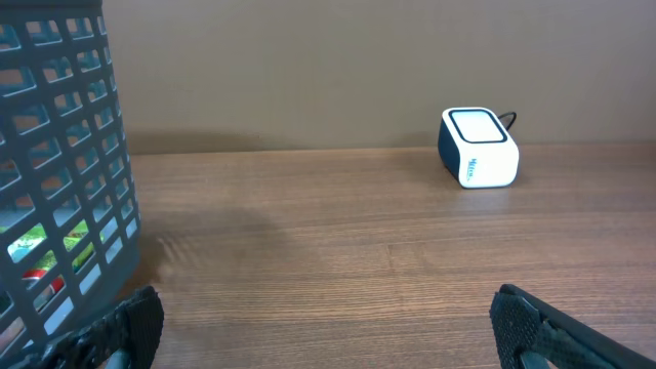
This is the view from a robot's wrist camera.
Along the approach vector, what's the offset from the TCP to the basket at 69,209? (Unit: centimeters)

14.2

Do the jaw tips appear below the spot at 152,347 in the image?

no

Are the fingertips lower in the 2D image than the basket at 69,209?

yes

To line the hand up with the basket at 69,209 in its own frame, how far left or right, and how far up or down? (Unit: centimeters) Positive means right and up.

[-19.4, -5.2]

